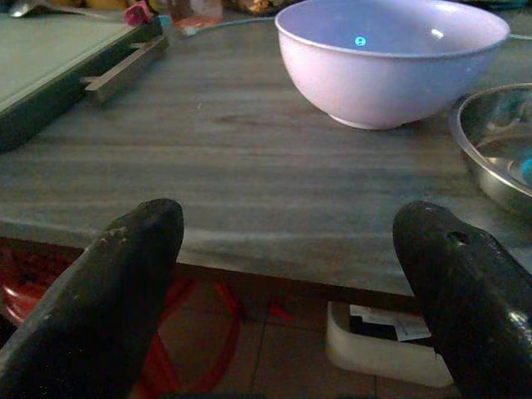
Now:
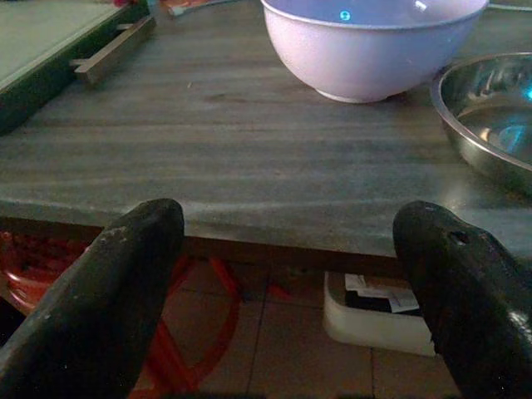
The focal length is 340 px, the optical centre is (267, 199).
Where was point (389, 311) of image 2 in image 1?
[395, 339]
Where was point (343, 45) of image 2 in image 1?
[358, 71]
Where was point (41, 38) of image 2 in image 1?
[54, 55]
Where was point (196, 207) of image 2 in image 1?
[202, 235]
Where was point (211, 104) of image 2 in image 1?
[221, 126]
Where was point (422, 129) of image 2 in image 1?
[439, 159]
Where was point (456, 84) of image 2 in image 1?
[476, 113]
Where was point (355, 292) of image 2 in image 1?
[360, 317]
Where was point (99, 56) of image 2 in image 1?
[110, 75]
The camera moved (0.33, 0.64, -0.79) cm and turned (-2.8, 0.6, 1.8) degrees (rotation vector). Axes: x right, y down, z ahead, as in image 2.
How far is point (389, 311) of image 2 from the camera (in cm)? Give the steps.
In image 1: (395, 339)
Lens distortion: small
With the camera's turn undone = (395, 339) rotated by (2.8, -0.6, -1.8) degrees = (393, 316)
Shift in y = 316 − 311 = 5 px, too small to triangulate
Depth ≈ 64.5 cm
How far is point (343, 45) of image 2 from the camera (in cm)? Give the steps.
In image 1: (358, 71)
Lens distortion: small
With the camera's turn undone = (358, 71) rotated by (2.8, -0.6, -1.8) degrees = (352, 49)
Shift in x = 352 − 343 = 9 px, too small to triangulate
Depth ≈ 17.6 cm
